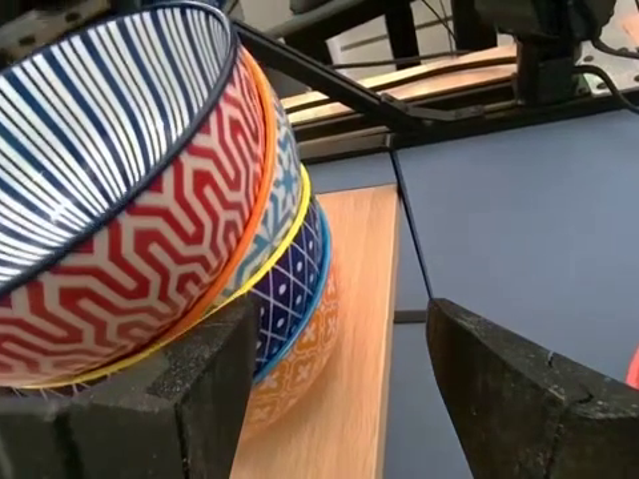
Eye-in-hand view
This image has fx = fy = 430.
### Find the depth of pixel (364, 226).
Approximately 21.8 centimetres.

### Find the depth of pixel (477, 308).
Approximately 34.0 centimetres.

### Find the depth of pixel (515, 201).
Approximately 39.6 centimetres.

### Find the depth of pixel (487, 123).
Approximately 47.0 centimetres.

